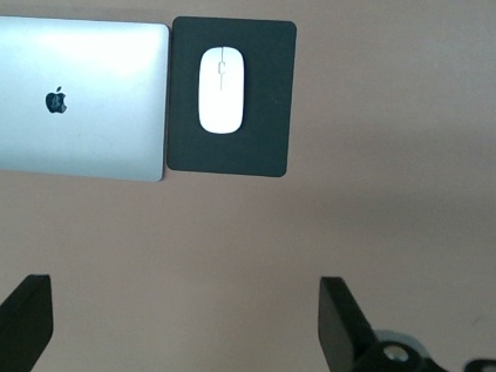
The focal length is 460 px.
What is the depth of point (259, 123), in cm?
61.1
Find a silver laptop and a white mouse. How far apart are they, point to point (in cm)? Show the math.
Silver laptop: pixel (58, 96), depth ~ 61.6 cm
White mouse: pixel (222, 65), depth ~ 59.8 cm
Difference in the image plane ~ 22.6 cm
Depth difference = 61.6 - 59.8 = 1.8 cm
Total distance = sqrt(difference in the image plane**2 + depth difference**2) = sqrt(22.6**2 + 1.8**2) = 22.7 cm
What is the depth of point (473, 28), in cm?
58.1
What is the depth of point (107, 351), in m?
0.67
